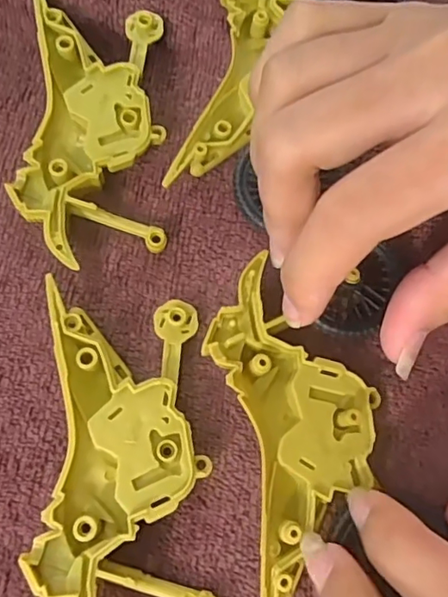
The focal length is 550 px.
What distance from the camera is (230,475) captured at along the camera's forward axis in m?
0.17

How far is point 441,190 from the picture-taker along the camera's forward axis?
0.13 meters

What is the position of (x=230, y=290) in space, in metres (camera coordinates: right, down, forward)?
(0.002, -0.003, 0.188)

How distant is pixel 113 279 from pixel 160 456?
6.1 centimetres

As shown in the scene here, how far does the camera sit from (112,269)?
18.7cm

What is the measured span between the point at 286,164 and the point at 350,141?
16 mm

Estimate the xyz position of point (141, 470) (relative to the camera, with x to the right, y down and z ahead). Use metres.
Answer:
(-0.024, 0.050, 0.159)

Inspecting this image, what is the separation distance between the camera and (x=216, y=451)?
17.1 cm

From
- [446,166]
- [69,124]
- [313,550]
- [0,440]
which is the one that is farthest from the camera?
[69,124]

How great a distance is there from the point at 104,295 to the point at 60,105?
0.07 meters

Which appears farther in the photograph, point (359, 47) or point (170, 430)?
point (170, 430)

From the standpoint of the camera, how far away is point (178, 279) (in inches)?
7.38

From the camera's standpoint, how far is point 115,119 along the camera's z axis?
0.19 m

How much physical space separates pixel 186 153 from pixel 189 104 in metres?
0.03

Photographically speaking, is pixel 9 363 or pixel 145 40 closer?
pixel 9 363

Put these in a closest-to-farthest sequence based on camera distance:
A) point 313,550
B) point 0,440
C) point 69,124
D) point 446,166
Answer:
point 446,166, point 313,550, point 0,440, point 69,124

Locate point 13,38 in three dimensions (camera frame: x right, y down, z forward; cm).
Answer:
(-8.4, -10.3, 21.3)

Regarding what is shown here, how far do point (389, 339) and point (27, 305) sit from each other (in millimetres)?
117

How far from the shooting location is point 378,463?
17.2cm

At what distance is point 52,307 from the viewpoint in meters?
0.17

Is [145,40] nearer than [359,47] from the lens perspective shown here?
No

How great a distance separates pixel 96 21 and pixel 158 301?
0.370 feet

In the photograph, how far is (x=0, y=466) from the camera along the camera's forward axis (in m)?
0.17
